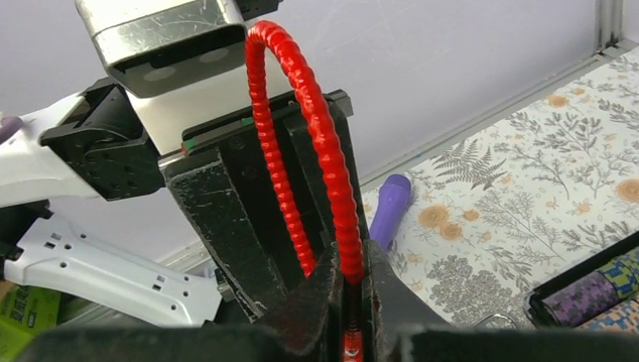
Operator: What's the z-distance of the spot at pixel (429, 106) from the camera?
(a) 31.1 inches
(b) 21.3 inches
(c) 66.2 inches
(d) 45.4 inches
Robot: (a) 31.1 inches
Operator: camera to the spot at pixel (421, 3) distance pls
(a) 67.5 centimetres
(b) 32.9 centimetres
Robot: (a) 67.5 centimetres
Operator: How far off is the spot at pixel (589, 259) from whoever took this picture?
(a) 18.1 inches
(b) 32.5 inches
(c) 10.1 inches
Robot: (a) 18.1 inches
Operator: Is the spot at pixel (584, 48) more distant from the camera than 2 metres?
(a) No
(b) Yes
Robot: (a) No
